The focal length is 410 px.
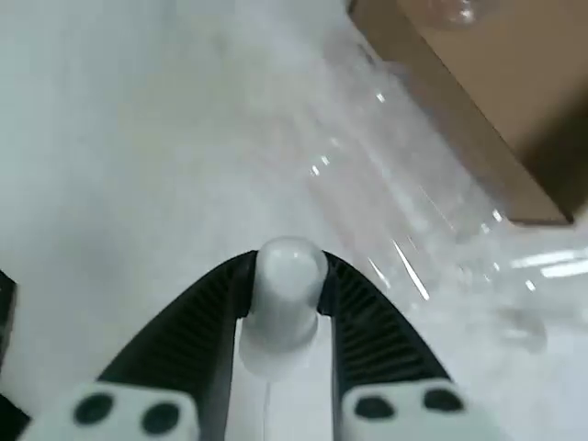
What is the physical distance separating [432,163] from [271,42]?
0.12 metres

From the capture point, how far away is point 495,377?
0.26 meters

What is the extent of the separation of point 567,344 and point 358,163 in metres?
0.18

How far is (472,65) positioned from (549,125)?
6.5 cm

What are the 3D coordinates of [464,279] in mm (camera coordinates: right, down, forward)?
(101, 37, 259)

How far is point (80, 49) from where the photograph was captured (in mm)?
236

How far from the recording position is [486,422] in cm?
7.3

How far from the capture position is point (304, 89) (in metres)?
0.25

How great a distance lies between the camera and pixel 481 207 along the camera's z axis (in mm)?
259

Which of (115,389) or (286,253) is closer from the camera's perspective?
(115,389)

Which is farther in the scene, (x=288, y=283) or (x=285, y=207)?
(x=285, y=207)

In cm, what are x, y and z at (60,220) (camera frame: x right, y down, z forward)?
(-13.7, 0.0, 23.5)

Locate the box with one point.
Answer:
[478,100]

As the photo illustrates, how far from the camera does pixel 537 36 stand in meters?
0.28

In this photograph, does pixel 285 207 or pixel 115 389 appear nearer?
pixel 115 389

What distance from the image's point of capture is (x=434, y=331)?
10.19 inches

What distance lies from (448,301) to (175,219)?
174 millimetres

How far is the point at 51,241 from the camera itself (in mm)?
235
